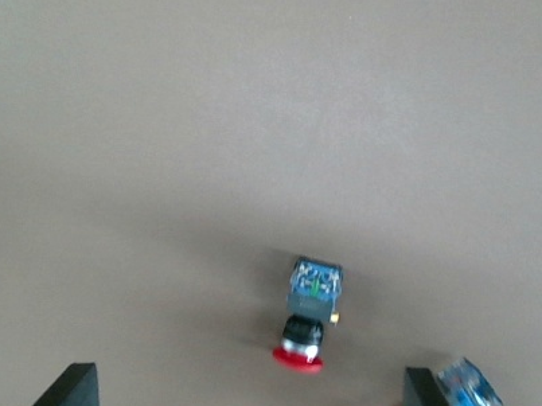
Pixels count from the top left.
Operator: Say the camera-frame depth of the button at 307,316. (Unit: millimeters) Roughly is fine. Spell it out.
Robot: three hundred sixty-four millimetres
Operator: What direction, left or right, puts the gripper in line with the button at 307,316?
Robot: right
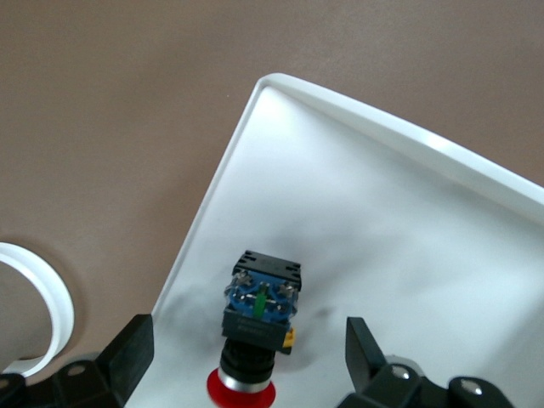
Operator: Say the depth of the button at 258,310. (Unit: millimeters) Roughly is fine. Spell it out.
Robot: one hundred sixty-five millimetres
